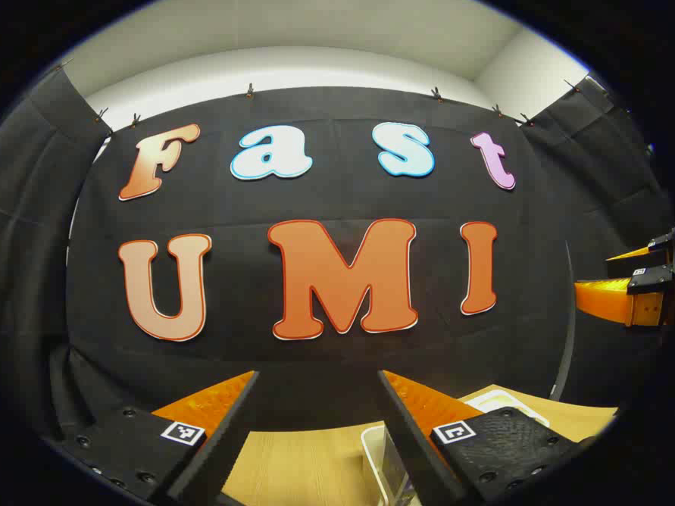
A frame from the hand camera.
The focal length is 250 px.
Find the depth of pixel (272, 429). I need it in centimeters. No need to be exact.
It's roughly 51cm from the lens.
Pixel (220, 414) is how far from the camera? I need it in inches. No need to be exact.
I'd estimate 3in.
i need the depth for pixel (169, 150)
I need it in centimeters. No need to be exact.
It's roughly 55cm from the lens.
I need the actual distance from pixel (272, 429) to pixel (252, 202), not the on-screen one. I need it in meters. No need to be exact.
Somewhere around 0.73m.
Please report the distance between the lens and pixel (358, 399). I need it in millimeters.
About 548mm.
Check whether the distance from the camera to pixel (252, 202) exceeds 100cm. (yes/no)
no
